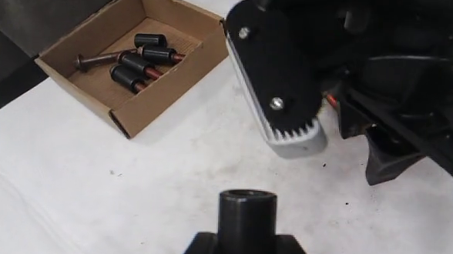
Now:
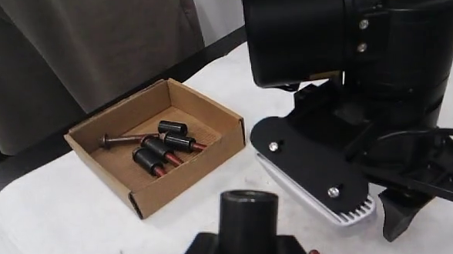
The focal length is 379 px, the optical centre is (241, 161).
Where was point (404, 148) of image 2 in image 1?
moved
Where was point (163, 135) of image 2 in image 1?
[140, 48]
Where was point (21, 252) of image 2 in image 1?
[11, 183]
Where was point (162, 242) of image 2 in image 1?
[151, 159]
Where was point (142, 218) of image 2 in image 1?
[128, 137]
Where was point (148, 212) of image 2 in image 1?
[134, 130]
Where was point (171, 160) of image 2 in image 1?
[152, 75]
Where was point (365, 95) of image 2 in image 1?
moved
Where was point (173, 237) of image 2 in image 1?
[163, 152]
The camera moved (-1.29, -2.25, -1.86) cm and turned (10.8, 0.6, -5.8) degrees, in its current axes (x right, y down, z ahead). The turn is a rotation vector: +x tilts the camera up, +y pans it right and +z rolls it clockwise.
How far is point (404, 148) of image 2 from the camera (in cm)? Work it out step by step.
Same point in image 1: it moved, so can't triangulate
Depth by eye ≈ 21.5 cm
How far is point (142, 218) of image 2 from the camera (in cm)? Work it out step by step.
Same point in image 1: (128, 137)
Lens distortion: small
With the camera's turn undone = (128, 137) rotated by (-10.8, -0.6, 5.8) degrees = (123, 197)
Shift in y = 197 − 218 = -21 px
Pixels from centre = 197 − 161 = 36 px
Depth = (focal length × move down − pixels from centre × move ahead) / shift = (379 × (-2.25) − 36 × (-1.86)) / (-21) = (-852.75 − (-66.96)) / (-21) = -785.79 / (-21) = 37.4 cm
